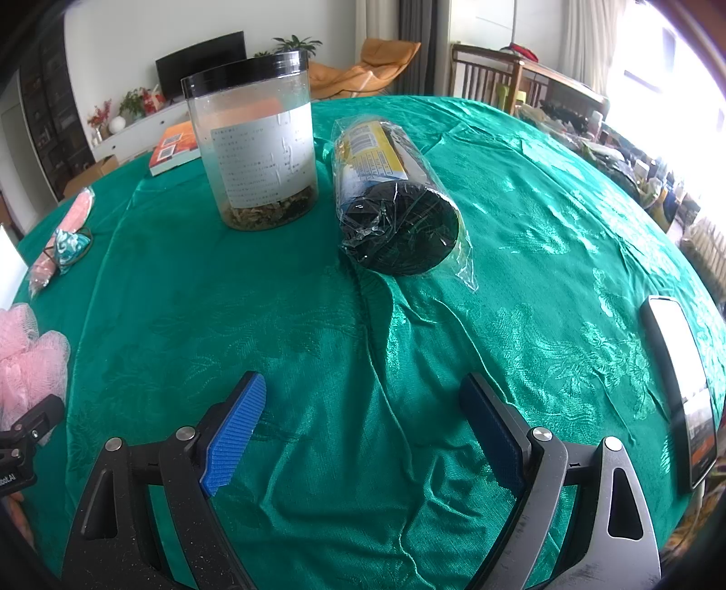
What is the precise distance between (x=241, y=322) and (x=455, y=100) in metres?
0.608

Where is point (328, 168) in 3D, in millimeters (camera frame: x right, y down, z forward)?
(-28, -120, 236)

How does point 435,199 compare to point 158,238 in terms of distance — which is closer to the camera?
point 435,199

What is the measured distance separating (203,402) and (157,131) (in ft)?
9.592

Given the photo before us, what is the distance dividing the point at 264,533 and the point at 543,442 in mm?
104

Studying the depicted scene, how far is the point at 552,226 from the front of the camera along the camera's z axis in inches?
7.47

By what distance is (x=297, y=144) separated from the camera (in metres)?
0.155

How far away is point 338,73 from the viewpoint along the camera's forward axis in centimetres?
140.1

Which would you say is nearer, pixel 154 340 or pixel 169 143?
pixel 154 340

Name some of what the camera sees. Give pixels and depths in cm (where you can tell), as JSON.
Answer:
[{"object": "black lid", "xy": [247, 73], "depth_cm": 10.5}, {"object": "phone", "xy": [679, 385]}, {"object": "green tablecloth", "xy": [316, 317], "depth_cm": 13.9}]

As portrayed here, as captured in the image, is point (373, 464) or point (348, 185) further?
point (348, 185)

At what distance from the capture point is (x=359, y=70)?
1.265 m

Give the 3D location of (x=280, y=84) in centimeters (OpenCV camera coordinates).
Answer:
(-4.4, -12.2, 12.0)

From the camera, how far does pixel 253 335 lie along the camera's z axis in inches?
5.23

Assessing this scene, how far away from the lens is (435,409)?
0.109 metres

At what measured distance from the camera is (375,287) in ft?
0.478

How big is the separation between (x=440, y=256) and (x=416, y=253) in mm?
14

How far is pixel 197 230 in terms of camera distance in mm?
191
